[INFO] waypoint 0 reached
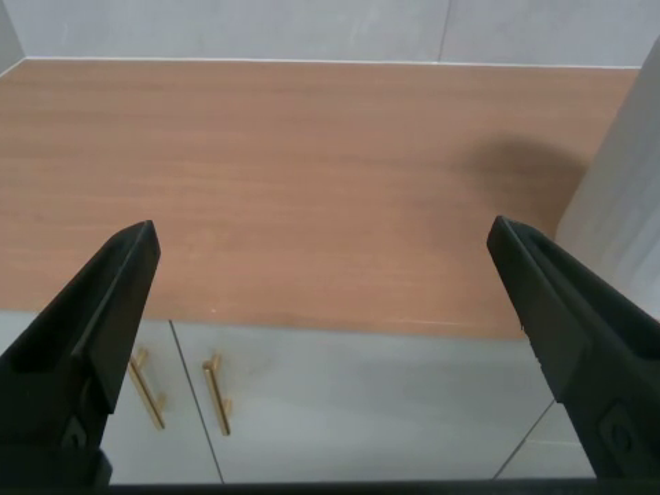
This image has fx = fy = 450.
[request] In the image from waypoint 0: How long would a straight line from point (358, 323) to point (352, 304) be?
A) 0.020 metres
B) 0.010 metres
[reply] A
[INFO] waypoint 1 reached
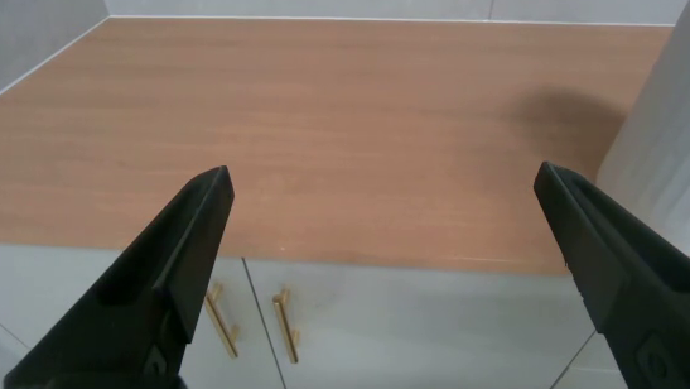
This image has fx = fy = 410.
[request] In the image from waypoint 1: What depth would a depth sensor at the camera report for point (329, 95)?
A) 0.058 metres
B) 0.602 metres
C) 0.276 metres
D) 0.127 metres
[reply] B
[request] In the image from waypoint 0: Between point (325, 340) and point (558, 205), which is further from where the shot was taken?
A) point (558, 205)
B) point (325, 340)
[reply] A
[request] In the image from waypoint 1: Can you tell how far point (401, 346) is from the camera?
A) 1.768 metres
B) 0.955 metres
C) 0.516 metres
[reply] C
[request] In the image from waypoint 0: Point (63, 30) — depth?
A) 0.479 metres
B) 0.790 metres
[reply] B
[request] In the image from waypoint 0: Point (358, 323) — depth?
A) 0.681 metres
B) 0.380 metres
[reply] B
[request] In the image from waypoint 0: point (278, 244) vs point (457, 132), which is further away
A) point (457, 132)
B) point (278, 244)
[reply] A
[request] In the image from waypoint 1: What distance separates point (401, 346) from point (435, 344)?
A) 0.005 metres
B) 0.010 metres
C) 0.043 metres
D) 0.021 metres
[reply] C
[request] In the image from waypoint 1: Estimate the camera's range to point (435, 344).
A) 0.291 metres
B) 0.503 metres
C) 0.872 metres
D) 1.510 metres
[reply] B
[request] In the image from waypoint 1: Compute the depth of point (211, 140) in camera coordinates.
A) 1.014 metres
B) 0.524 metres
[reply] B
